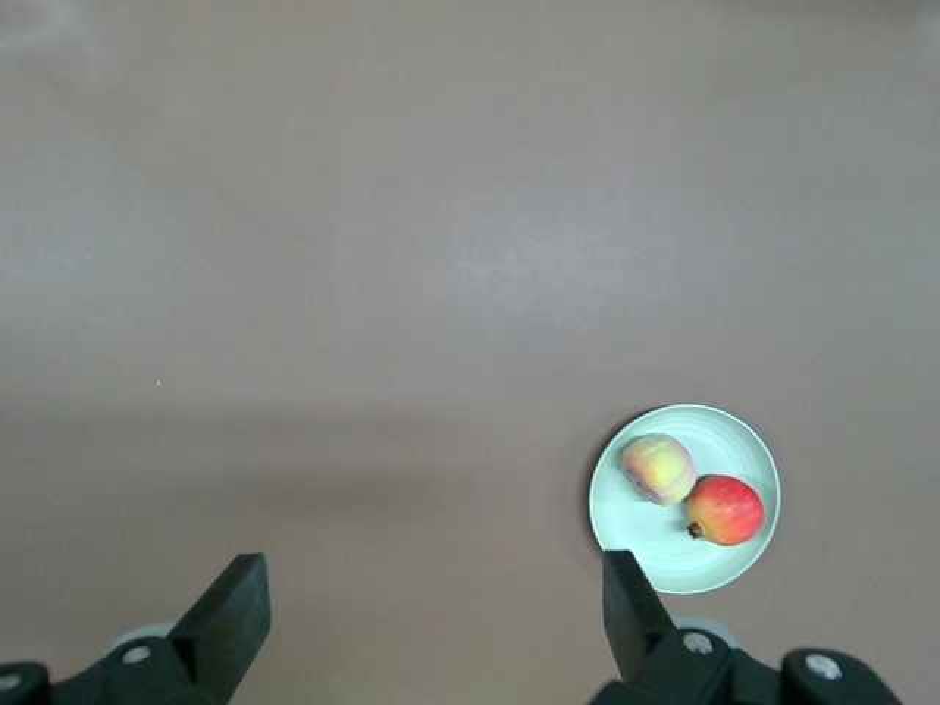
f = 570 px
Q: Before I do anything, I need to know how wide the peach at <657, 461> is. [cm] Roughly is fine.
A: 8
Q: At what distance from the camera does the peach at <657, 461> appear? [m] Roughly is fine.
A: 0.61
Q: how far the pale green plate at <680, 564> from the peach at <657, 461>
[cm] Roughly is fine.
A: 16
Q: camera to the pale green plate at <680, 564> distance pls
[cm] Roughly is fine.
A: 68
